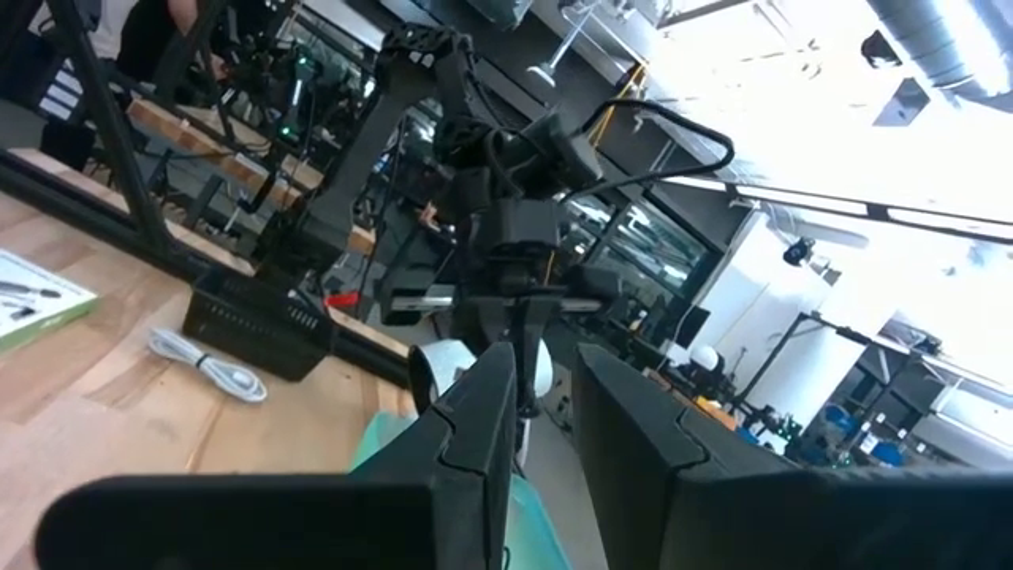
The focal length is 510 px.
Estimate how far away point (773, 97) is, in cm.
341.3
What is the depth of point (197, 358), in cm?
46.8
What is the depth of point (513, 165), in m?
0.422
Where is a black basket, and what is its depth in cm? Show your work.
Location: (255, 323)
Endpoints: (193, 294), (325, 355)
Span in pixels = sqrt((325 - 193)^2 + (355 - 294)^2) = 145 px
Actual span ≈ 14.4 cm
Depth = focal length * actual span / span in pixels = 510 * 14.4 / 145 = 50.6 cm
